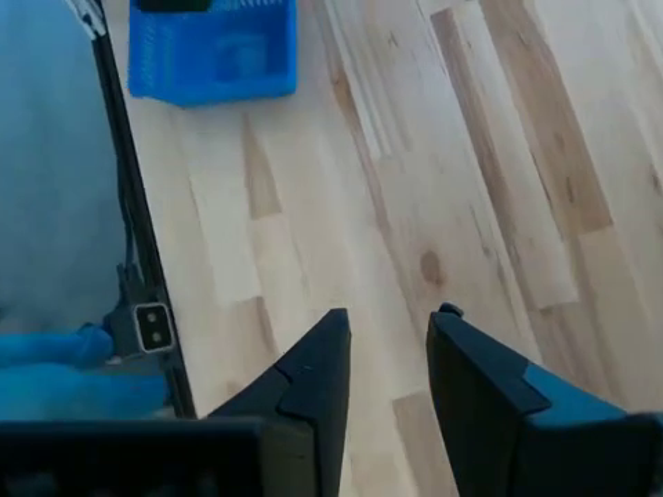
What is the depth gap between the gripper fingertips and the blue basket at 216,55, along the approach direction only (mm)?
Around 380 mm to go.
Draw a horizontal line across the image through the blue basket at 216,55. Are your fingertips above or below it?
The fingertips appear below the blue basket at 216,55 in the image.
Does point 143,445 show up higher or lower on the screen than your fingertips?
Point 143,445 is lower in the 2D image.
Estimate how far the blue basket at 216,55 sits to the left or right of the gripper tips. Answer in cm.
For the blue basket at 216,55: 14.0 cm to the left.
